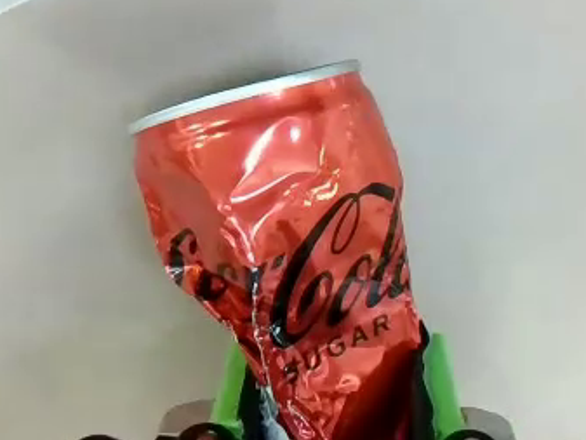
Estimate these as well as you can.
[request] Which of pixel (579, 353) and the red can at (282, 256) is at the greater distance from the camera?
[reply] pixel (579, 353)
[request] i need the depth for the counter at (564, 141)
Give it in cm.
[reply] 18
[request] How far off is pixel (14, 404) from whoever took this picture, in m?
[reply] 0.17
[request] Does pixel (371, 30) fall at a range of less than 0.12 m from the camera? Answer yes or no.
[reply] No
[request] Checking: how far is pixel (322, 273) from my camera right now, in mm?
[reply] 124
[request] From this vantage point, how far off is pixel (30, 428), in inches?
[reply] 7
